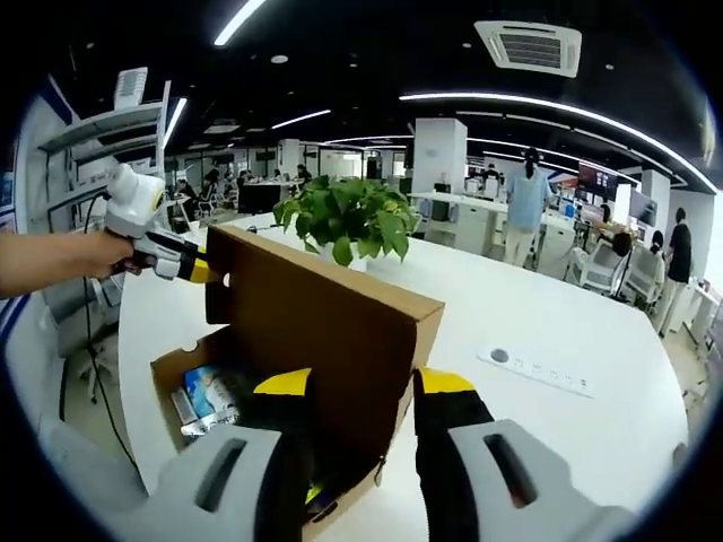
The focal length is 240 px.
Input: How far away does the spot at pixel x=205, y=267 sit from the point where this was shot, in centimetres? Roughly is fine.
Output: 26cm
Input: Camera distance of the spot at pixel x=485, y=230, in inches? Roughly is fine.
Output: 108in
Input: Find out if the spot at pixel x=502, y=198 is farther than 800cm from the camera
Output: no
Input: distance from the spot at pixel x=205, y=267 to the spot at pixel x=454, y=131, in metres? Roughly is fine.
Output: 5.66m
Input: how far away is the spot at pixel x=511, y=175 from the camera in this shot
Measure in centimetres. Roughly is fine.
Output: 206cm
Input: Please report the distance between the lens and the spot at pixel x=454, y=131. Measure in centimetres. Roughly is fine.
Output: 445cm
